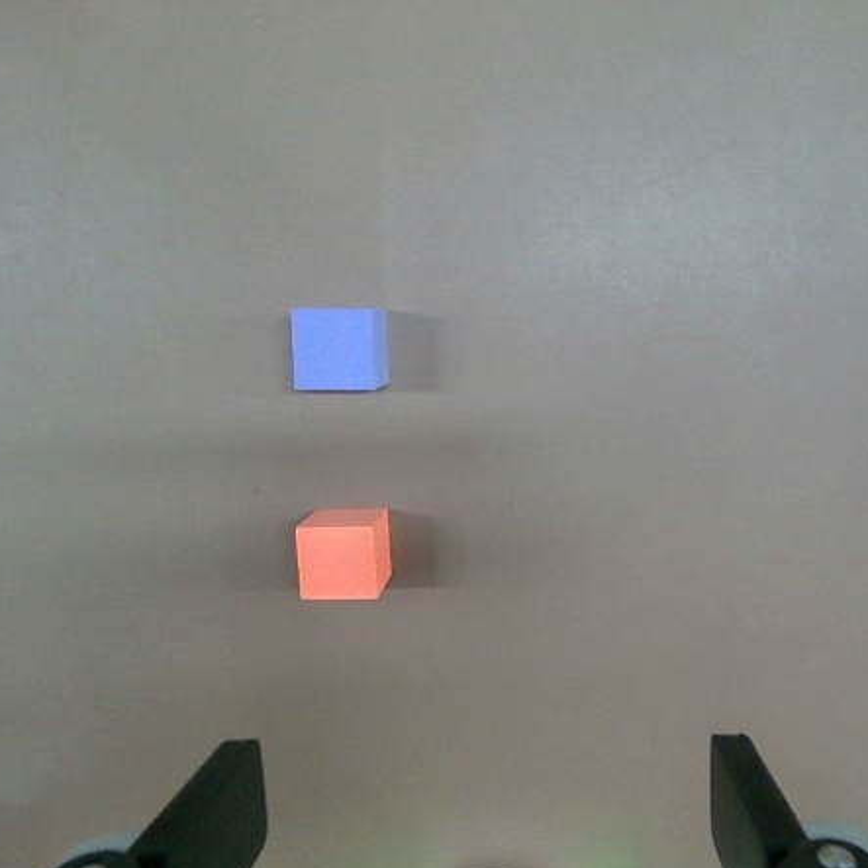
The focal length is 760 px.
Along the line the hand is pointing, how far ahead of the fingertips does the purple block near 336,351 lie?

414mm

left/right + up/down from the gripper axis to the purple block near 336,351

left 135mm, up 103mm

